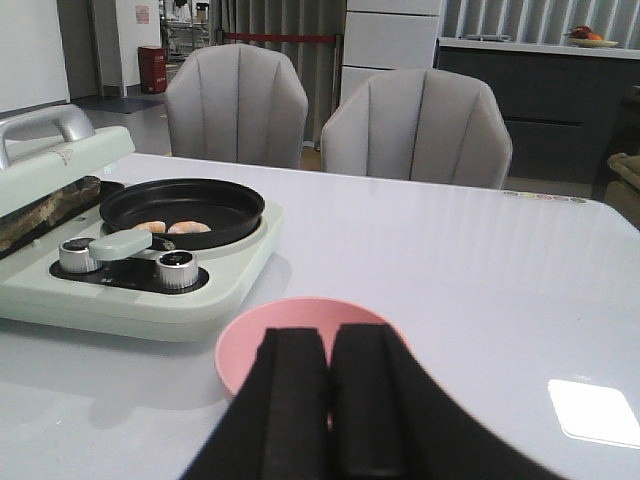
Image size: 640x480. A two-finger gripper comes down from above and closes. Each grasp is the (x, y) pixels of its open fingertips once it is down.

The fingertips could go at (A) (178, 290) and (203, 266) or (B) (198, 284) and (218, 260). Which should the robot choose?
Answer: A

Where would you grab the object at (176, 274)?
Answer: [[143, 278], [211, 273]]

